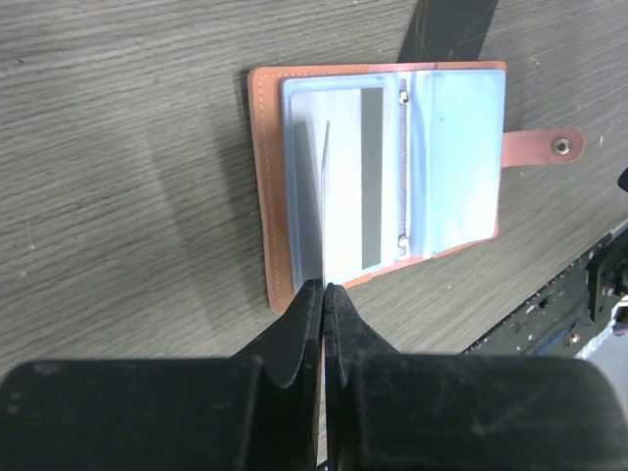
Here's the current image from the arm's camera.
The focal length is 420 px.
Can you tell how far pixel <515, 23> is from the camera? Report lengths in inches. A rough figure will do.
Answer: I'd estimate 9 inches.
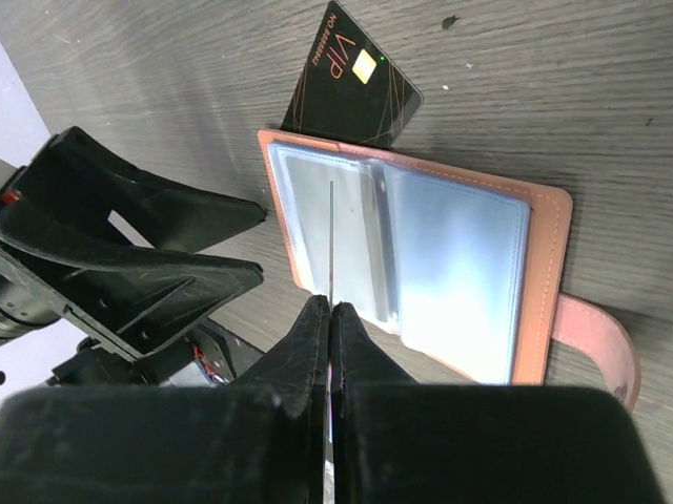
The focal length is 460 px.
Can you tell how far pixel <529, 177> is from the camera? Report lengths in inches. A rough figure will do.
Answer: I'd estimate 6 inches.
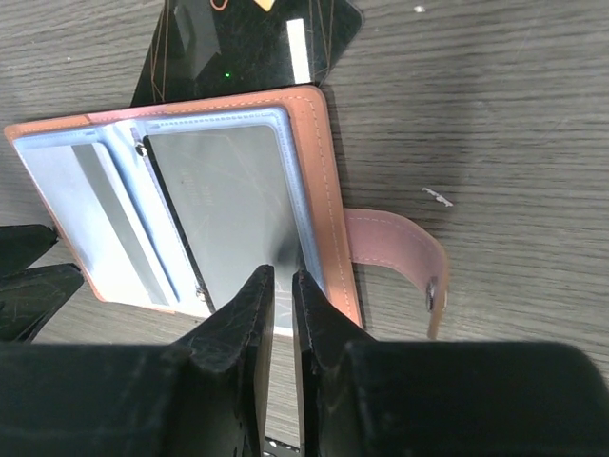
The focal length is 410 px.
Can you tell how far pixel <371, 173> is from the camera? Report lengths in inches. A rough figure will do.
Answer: I'd estimate 5 inches.
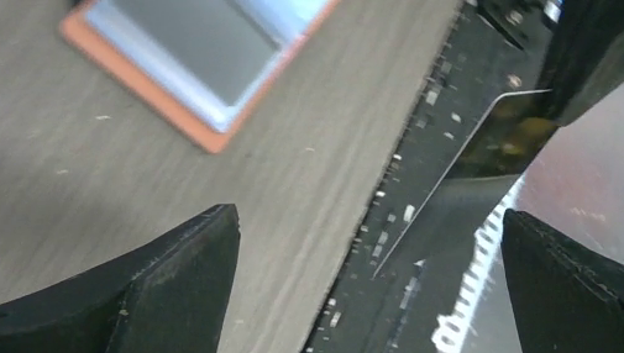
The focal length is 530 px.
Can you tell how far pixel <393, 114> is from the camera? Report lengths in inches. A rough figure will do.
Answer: I'd estimate 15 inches.
